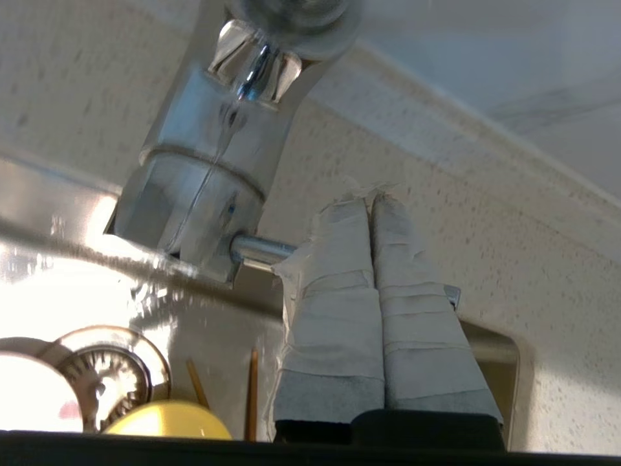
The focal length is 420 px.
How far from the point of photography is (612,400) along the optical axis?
1.030ft

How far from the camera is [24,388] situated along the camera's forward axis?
1.091ft

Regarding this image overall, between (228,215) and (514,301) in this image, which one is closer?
(228,215)

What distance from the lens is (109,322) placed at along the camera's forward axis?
0.37 m

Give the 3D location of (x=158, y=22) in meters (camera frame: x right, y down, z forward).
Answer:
(-0.076, -0.105, 0.208)

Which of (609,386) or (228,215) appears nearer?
(228,215)

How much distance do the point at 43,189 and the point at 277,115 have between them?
5.57 inches

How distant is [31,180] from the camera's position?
20.2cm

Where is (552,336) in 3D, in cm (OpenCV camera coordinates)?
(18.0, 7.7, 30.0)

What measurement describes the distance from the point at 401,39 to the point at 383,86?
0.03m

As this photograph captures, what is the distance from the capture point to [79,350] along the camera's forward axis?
14.18 inches

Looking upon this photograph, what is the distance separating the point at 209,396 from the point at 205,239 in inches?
12.00

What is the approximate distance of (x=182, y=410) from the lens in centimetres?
35.7

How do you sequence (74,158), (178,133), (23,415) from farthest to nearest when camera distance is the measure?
(23,415), (74,158), (178,133)

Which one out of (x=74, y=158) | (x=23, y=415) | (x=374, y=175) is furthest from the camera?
(x=23, y=415)

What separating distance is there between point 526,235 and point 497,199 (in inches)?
1.52

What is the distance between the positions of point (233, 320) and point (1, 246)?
205 millimetres

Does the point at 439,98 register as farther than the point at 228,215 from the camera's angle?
Yes

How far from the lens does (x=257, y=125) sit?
14.6 cm

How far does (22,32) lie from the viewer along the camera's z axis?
0.18 metres

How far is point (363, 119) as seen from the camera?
0.24 metres

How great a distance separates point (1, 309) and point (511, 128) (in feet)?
1.32

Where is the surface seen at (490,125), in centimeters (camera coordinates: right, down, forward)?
(10.5, -6.2, 23.8)
